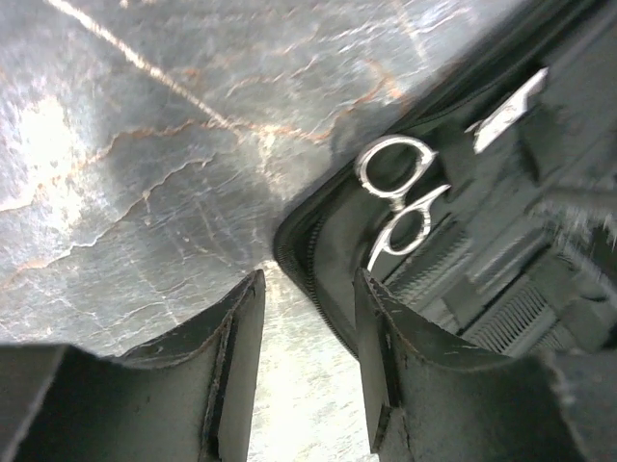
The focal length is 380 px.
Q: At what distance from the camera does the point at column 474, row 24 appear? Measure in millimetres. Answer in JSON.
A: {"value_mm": 157}
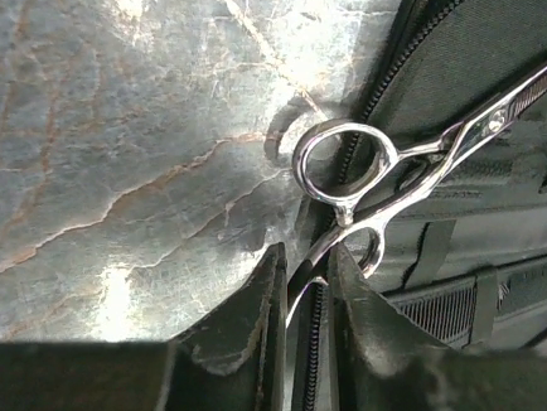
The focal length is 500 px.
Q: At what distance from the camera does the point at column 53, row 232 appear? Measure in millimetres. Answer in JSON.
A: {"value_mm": 114}
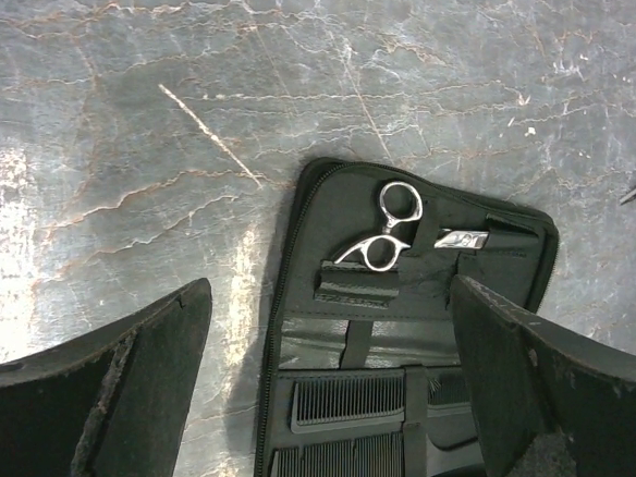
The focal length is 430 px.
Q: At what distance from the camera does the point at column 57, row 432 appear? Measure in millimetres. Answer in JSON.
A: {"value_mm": 69}
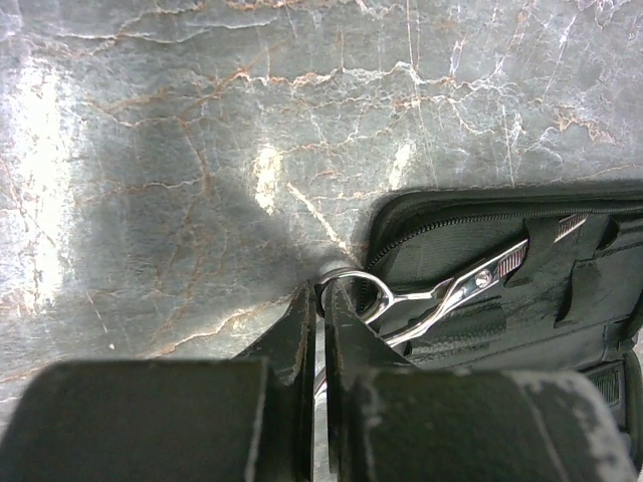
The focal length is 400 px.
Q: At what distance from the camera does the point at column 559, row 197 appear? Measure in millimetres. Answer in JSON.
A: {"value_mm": 185}
